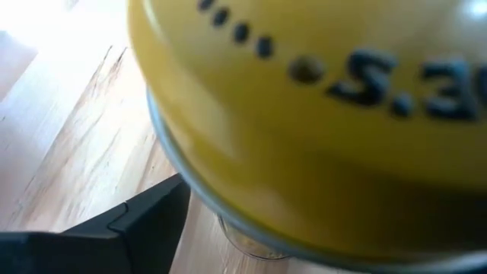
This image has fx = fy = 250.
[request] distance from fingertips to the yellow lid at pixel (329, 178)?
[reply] 71 mm.
